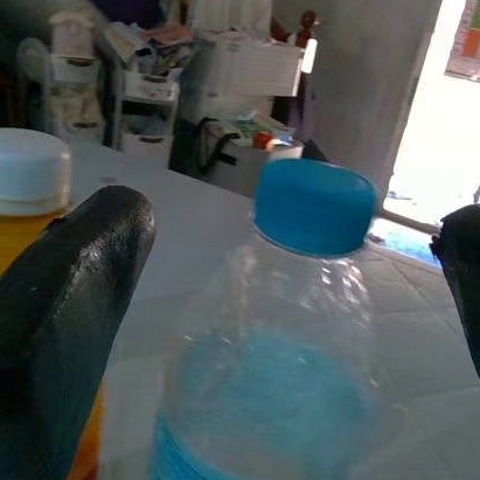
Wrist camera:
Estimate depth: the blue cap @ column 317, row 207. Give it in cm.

10.6

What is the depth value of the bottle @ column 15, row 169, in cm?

13.1

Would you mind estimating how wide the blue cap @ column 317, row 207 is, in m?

0.027

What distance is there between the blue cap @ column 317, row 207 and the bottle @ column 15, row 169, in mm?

86

